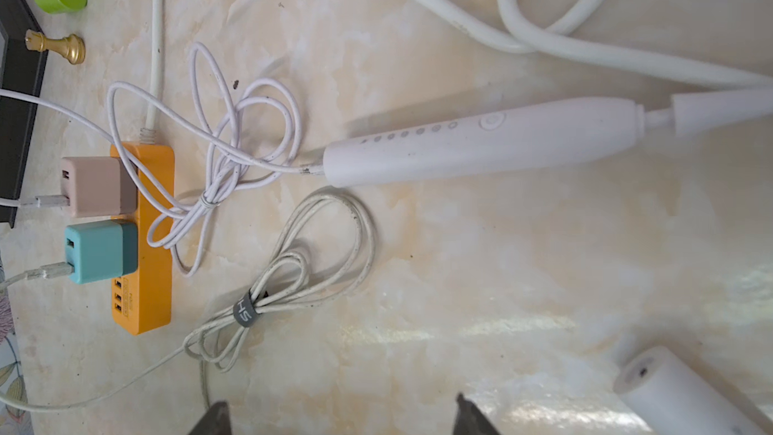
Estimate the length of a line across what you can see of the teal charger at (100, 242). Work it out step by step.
True size ≈ 4.3 cm
Endpoints: (97, 221), (106, 279)
Size in the image = √((106 - 97)² + (279 - 221)²) = 59 px
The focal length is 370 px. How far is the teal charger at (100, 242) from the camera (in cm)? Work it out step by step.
Distance from the camera = focal length · true size / size in the image = 370 · 4.3 / 59 = 27.0 cm
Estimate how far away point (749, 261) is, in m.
0.13
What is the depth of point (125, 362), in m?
0.42
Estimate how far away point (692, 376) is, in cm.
13.1
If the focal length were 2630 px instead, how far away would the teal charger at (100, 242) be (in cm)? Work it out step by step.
Distance from the camera = focal length · true size / size in the image = 2630 · 4.3 / 59 = 191.7 cm
